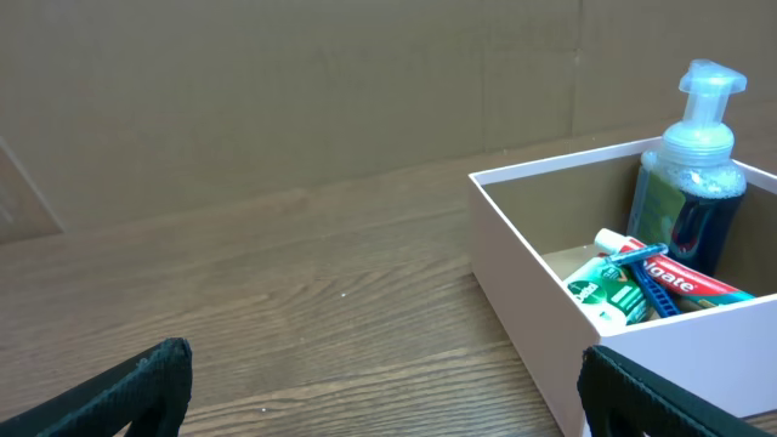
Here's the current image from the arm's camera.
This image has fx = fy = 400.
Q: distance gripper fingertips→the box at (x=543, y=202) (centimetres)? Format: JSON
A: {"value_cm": 30}
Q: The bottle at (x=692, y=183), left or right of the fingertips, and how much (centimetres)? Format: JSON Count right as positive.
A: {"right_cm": 21}
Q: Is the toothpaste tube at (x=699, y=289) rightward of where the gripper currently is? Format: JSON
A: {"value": true}
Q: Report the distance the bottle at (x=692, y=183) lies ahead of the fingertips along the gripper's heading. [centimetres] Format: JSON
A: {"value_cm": 19}
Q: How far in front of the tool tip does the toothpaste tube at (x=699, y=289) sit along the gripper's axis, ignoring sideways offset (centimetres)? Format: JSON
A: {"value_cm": 16}
